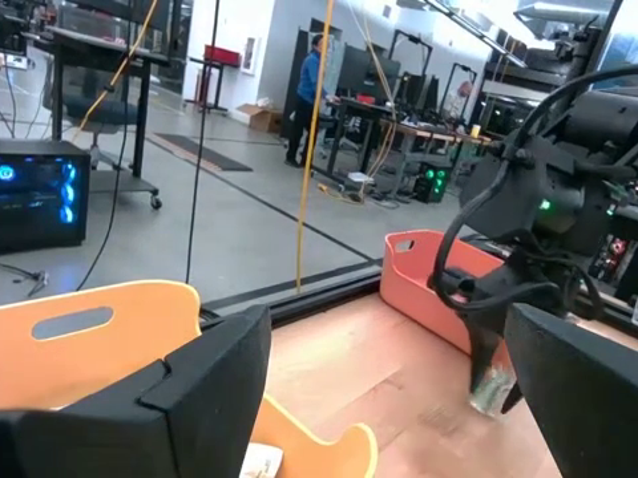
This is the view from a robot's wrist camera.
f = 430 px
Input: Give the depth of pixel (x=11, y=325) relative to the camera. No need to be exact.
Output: ~0.24 m
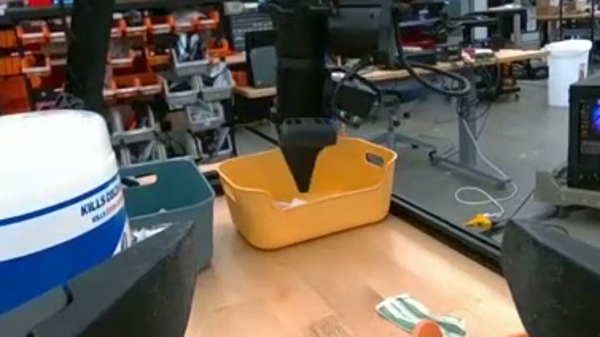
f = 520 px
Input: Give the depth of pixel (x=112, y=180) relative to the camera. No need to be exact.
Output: ~0.26 m
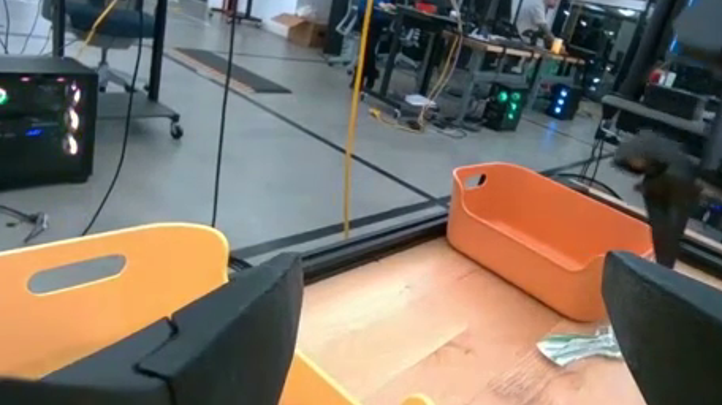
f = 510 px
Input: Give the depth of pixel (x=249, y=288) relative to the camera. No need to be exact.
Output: ~0.09 m
